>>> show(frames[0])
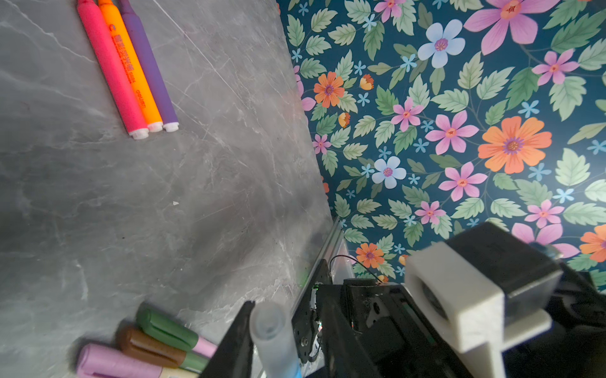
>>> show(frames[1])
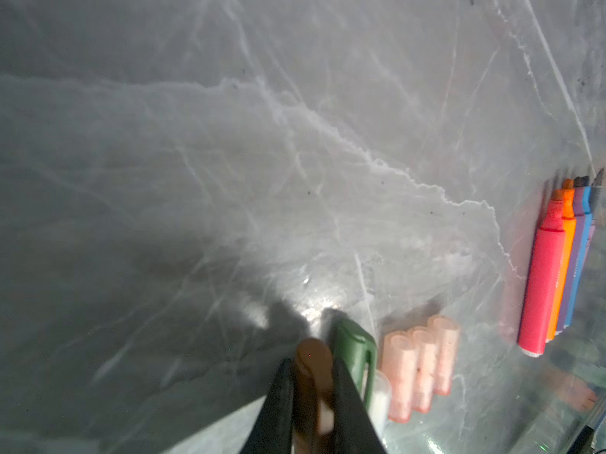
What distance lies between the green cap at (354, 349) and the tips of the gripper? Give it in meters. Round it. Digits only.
0.02
